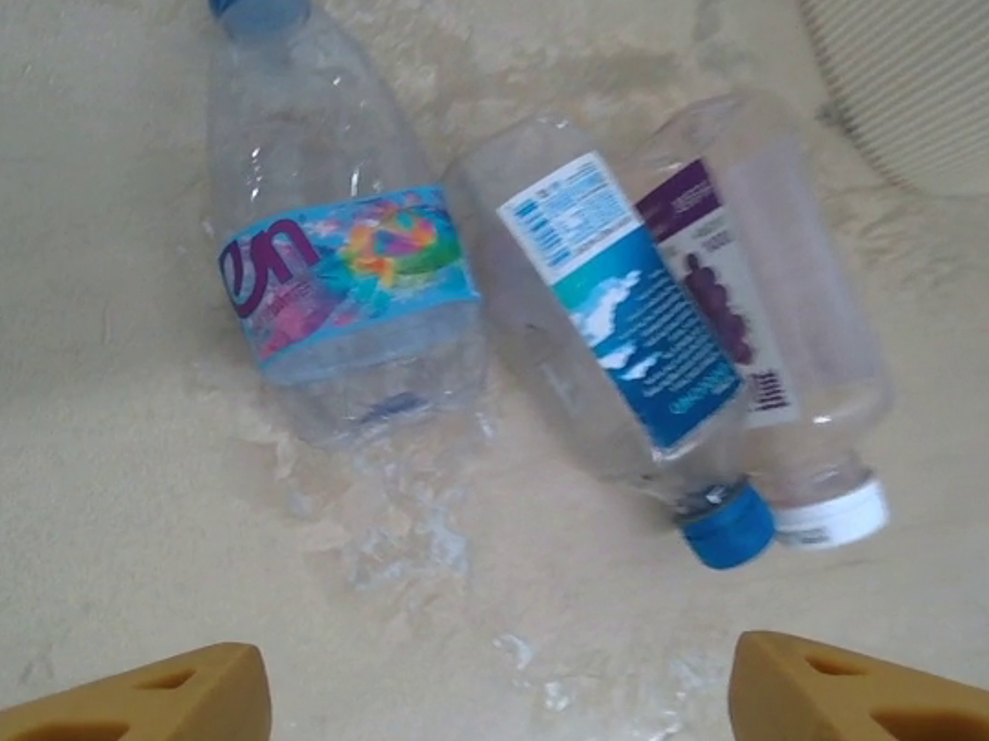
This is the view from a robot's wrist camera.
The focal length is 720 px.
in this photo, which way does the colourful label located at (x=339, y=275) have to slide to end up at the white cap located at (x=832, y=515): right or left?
right
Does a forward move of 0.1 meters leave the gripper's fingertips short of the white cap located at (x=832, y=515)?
yes
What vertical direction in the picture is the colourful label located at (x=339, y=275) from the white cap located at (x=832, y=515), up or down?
up
